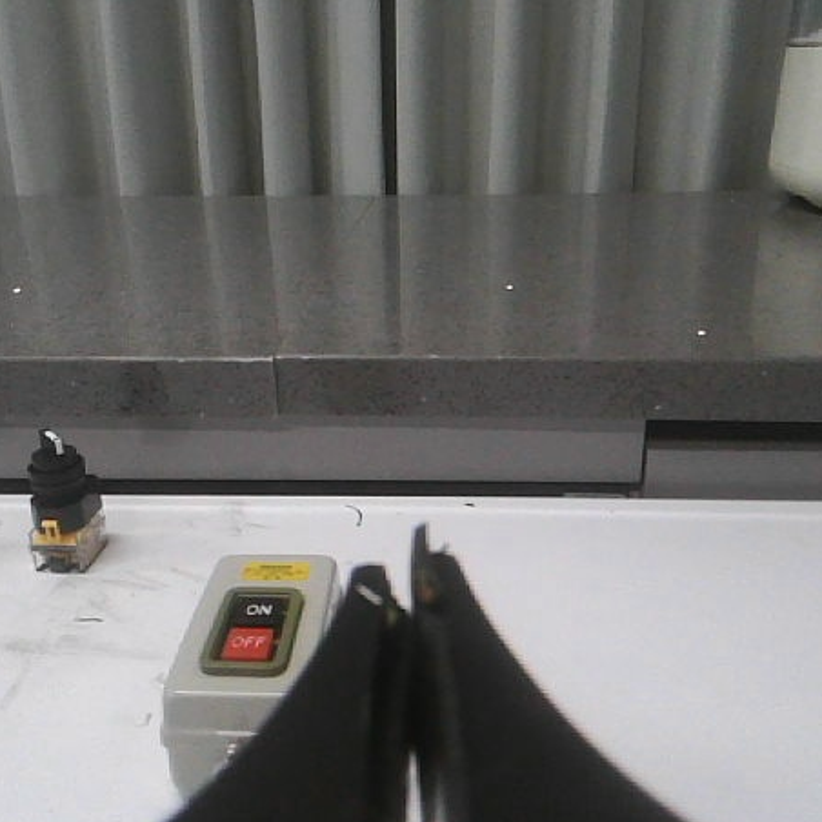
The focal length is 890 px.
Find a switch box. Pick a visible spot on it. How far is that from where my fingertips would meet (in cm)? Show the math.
Where the fingertips would meet: pixel (414, 630), depth: about 11.7 cm
Switch box: pixel (251, 671), depth: about 33.1 cm
Ahead = object depth - fingertip depth = 33.1 - 11.7 = 21.4 cm
Right of the fingertips: about -5.4 cm
Down from the fingertips: about 7.4 cm
Total distance = sqrt(ahead^2 + right^2 + down^2) = sqrt(21.4^2 + (-5.4)^2 + 7.4^2) = 23.3 cm
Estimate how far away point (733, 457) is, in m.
0.543
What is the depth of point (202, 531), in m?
0.527
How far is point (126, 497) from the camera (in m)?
0.568
